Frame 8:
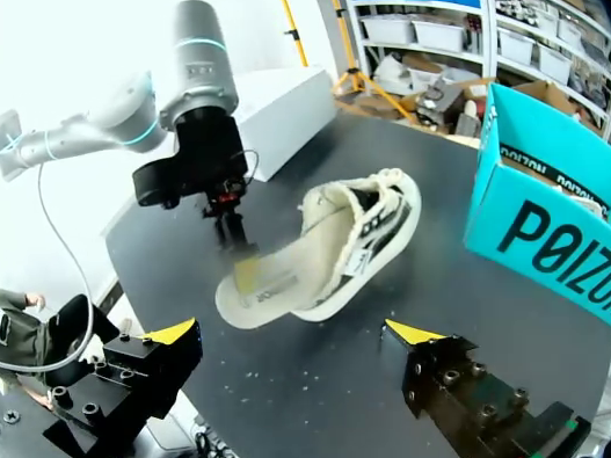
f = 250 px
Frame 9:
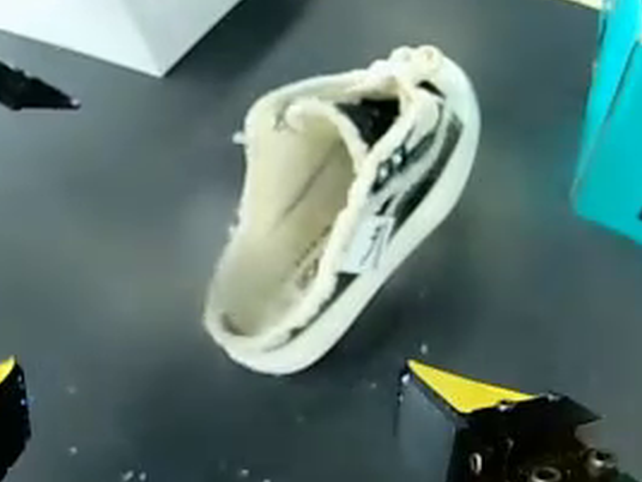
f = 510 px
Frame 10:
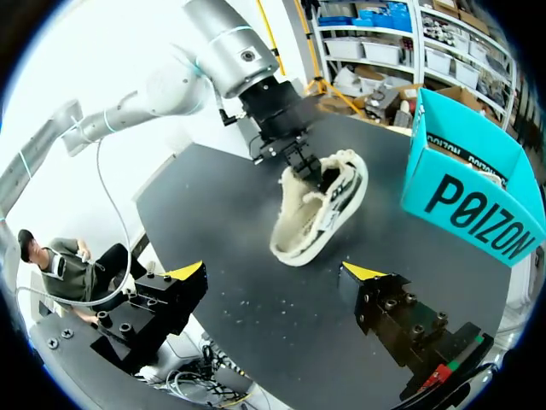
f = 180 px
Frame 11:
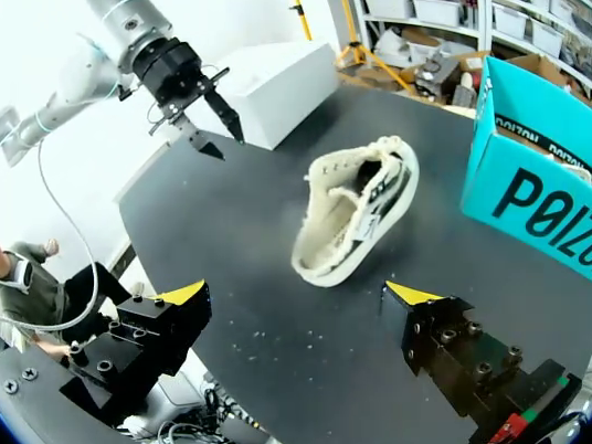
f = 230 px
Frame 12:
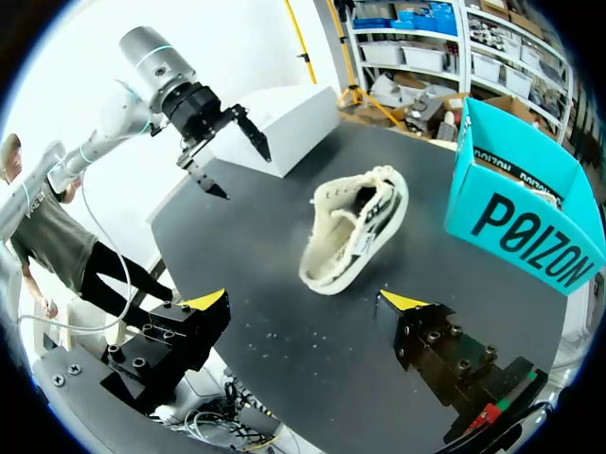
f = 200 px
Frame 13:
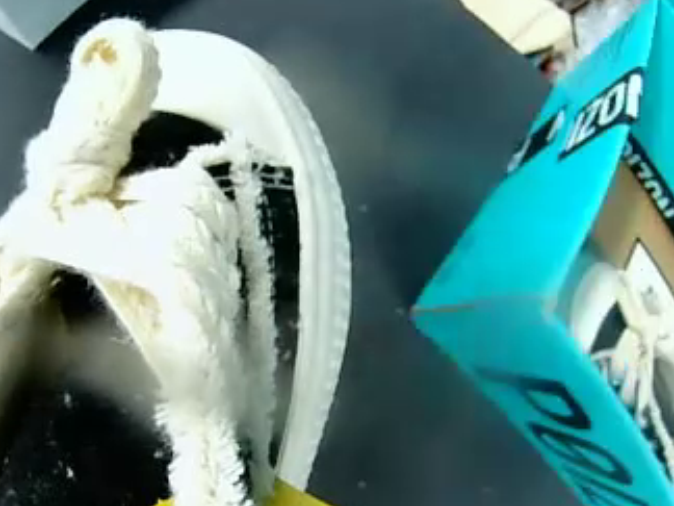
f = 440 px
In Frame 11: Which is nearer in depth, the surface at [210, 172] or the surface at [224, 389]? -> the surface at [224, 389]
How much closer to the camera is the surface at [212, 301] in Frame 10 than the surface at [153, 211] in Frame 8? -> 26.3 cm
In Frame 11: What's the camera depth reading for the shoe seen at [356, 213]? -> 26.0 cm
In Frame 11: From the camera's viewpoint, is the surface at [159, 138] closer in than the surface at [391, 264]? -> no
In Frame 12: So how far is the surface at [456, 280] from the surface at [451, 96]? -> 187.6 cm
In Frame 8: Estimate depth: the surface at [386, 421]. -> 20.0 cm
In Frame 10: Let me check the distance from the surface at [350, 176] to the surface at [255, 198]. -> 21.7 cm
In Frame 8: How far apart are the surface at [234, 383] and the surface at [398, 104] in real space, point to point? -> 218.6 cm
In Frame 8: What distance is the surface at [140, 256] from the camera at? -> 46.7 cm
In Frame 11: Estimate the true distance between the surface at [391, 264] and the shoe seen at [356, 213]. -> 9.5 cm
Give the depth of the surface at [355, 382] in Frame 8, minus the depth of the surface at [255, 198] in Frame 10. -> -17.3 cm
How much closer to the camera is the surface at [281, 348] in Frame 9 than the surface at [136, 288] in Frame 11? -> 104.2 cm
